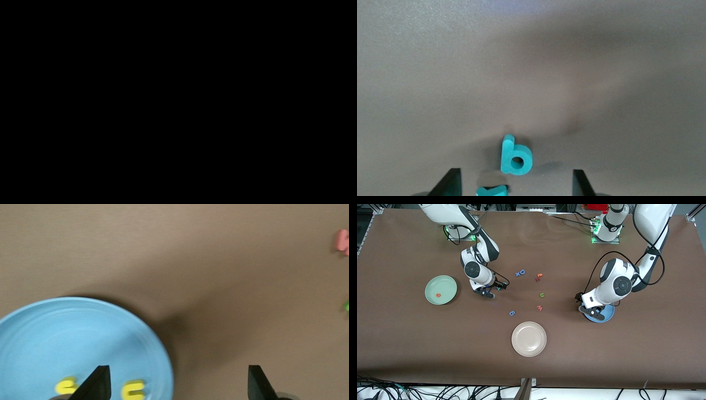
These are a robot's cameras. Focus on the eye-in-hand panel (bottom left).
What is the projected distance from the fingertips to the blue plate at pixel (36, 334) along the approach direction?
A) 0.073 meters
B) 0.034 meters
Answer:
A
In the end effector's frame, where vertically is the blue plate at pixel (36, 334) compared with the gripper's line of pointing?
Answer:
Up by 0.002 meters
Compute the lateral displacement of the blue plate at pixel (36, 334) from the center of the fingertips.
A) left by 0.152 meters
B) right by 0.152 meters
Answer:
A
